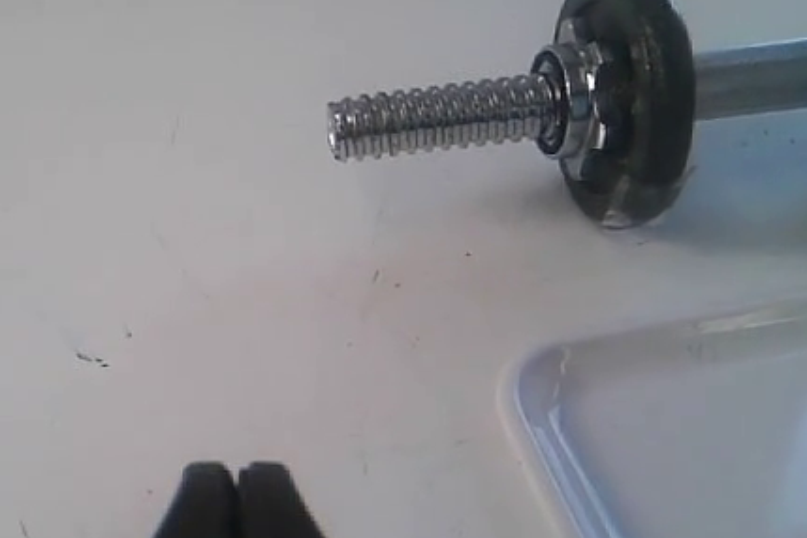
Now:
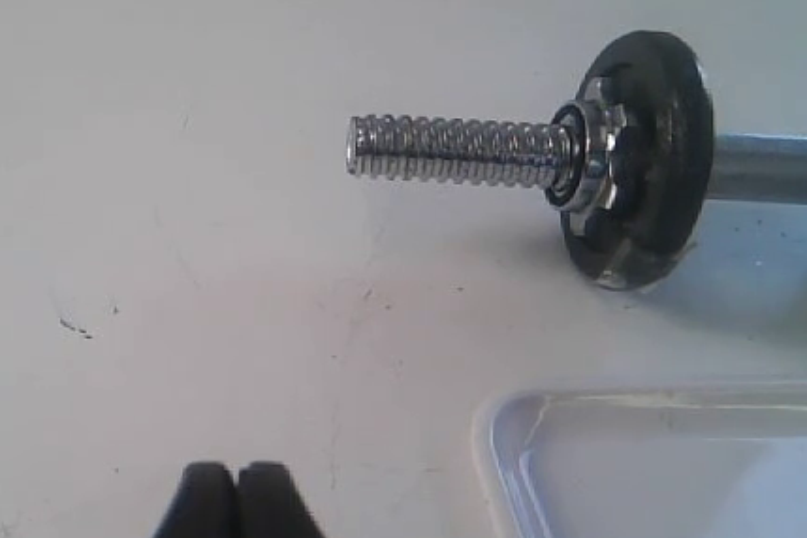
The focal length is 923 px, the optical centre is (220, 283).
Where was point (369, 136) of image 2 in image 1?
[347, 119]
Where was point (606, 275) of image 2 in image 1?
[610, 215]
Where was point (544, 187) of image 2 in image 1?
[534, 138]
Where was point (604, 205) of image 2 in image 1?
[596, 146]
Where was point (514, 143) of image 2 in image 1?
[494, 100]
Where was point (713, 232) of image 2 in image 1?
[714, 151]
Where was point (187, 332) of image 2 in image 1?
[199, 343]
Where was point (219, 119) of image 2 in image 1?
[204, 127]
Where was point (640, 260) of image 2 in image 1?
[640, 195]
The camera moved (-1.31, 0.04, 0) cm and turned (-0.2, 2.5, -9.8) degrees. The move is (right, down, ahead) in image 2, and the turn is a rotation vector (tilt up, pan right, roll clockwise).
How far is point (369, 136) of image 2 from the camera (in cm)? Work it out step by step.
Match in image 1: (347, 119)
Lens distortion: small
With the camera's turn undone = (347, 119) rotated by (0.2, -2.5, 9.8) degrees = (333, 137)
Shift in x = 333 - 369 = -36 px
Pixels from centre = 333 - 220 = 113 px
Depth = (focal length * move right - pixels from centre * move ahead) / shift = (923 * (-1.31) - 113 * 0) / (-36) = (-1209.13 - 0) / (-36) = -1209.13 / (-36) = 33.6 cm
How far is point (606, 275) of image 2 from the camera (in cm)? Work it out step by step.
Match in image 1: (610, 215)
Lens distortion: small
With the camera's turn undone = (610, 215) rotated by (0.2, -2.5, 9.8) degrees = (570, 276)
Shift in x = 570 - 606 = -36 px
Pixels from centre = 570 - 220 = 350 px
Depth = (focal length * move right - pixels from centre * move ahead) / shift = (923 * (-1.31) - 350 * 0) / (-36) = (-1209.13 - 0) / (-36) = -1209.13 / (-36) = 33.6 cm
